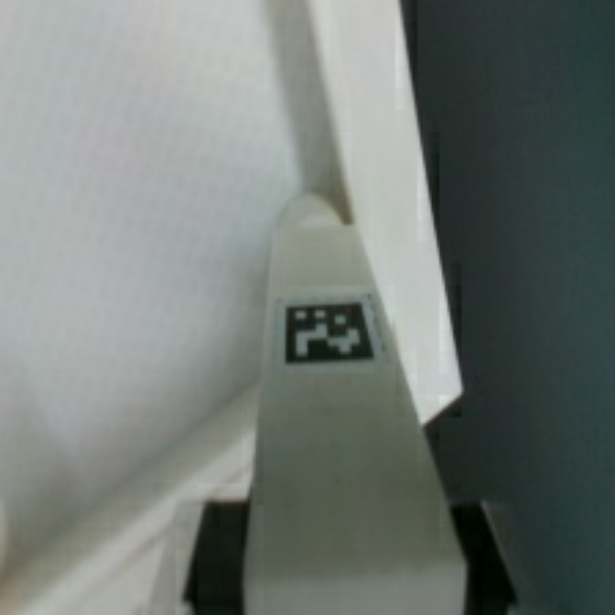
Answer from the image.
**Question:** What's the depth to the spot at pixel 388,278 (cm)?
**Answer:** approx. 16.6 cm

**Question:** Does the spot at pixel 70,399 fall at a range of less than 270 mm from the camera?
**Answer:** yes

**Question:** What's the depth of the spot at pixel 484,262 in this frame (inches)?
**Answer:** approx. 7.8 in

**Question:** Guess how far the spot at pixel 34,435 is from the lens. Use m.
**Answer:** approx. 0.189 m

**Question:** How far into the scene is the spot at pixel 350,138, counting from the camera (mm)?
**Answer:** approx. 156 mm

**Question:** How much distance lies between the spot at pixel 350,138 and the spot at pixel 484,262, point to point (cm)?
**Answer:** approx. 8.1 cm

